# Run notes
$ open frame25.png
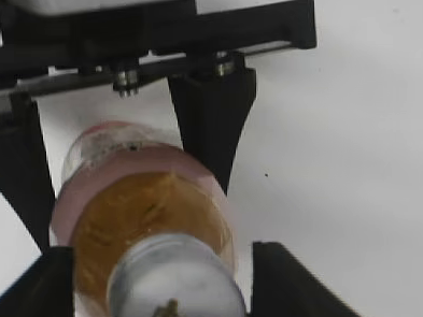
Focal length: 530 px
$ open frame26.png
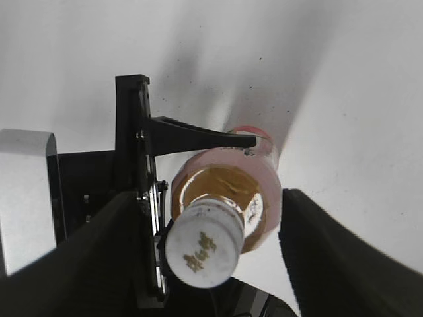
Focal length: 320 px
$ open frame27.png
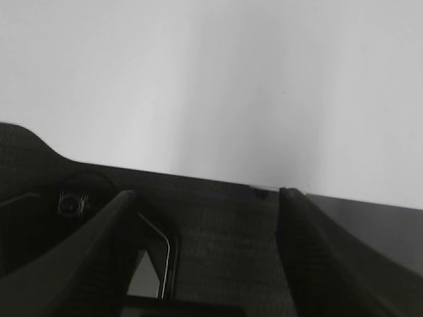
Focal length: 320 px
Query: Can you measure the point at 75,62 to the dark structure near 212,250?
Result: 79.4cm.
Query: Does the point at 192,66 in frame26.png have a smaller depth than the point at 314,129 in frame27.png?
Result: Nope.
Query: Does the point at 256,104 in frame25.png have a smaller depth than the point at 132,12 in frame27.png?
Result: Nope.
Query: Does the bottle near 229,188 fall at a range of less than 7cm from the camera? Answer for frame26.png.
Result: Nope.
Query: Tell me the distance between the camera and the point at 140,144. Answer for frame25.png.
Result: 15.4cm.
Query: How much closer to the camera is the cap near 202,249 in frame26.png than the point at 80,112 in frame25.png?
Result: 19.6cm.
